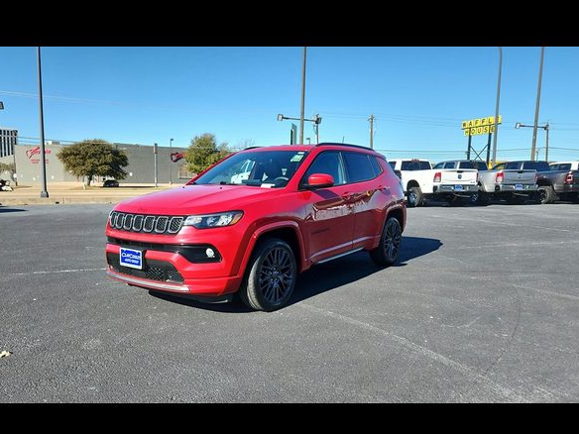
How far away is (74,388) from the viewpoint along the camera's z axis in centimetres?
269

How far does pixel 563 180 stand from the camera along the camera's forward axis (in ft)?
61.3

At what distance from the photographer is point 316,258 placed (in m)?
4.90

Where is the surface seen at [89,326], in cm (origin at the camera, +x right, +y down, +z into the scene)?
(-188, 103, 382)

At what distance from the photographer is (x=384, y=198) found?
6278mm

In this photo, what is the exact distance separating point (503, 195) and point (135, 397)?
20582mm

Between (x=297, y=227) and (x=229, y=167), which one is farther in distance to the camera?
(x=229, y=167)

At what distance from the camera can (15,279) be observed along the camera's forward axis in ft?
17.6

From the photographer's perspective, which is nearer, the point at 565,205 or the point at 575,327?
the point at 575,327

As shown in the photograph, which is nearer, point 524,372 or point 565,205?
point 524,372

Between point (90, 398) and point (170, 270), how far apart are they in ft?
4.59

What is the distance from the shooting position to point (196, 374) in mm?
2944

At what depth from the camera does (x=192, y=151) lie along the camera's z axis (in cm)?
5242

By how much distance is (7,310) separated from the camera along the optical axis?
165 inches

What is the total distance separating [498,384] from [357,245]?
3.02 meters

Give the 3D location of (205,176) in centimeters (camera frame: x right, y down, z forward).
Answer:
(-110, -53, 539)

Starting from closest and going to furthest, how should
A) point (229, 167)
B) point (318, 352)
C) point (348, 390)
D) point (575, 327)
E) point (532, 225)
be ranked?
1. point (348, 390)
2. point (318, 352)
3. point (575, 327)
4. point (229, 167)
5. point (532, 225)

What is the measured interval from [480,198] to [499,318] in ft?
53.6

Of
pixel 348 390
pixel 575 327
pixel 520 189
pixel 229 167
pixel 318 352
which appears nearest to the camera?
pixel 348 390

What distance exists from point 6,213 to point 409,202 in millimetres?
15487

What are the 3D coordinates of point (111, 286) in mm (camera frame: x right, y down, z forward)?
(-2242, 880, 5122)

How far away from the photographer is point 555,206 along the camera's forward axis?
1817 cm

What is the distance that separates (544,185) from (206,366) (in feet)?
68.2
